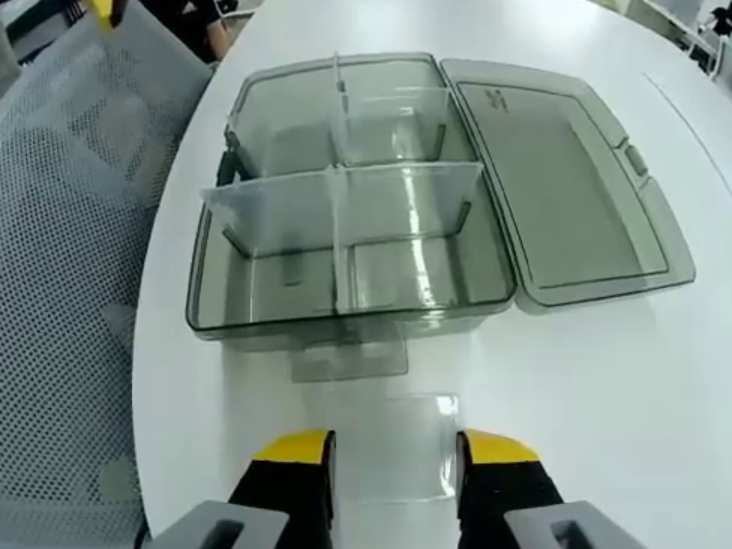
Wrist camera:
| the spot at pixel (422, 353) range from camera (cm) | 14 |
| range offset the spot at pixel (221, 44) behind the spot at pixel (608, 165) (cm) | 61 |
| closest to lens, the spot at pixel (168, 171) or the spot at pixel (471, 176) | spot at pixel (471, 176) |
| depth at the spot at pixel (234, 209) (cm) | 12 |
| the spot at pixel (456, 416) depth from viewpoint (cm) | 12 |
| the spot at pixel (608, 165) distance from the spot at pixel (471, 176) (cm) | 13 |
